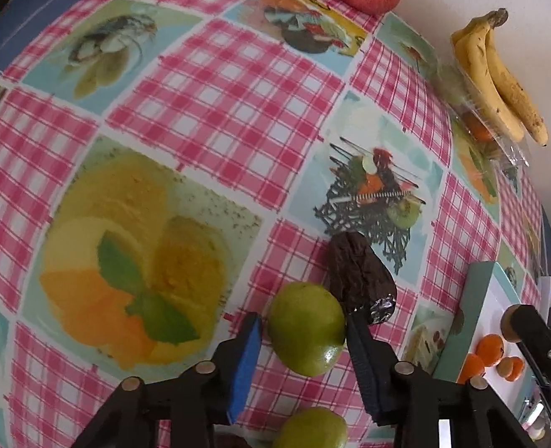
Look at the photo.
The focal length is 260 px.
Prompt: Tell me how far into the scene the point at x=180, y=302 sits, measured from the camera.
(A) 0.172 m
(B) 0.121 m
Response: (B) 0.121 m

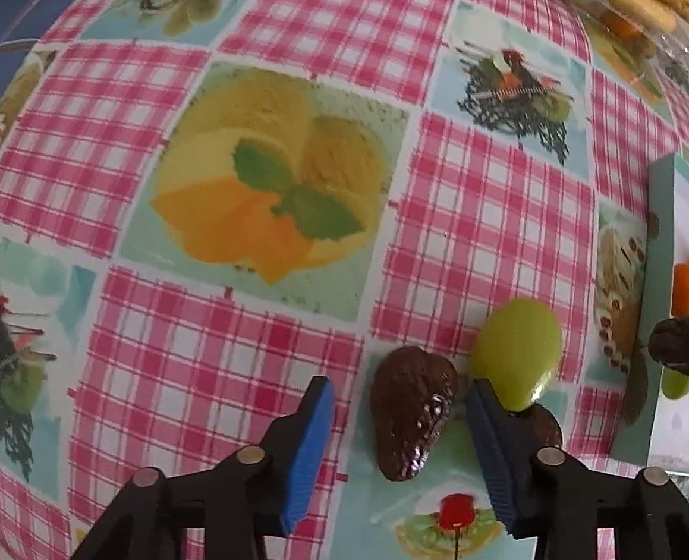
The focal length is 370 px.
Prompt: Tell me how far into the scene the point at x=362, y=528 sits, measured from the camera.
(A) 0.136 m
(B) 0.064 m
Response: (A) 0.136 m

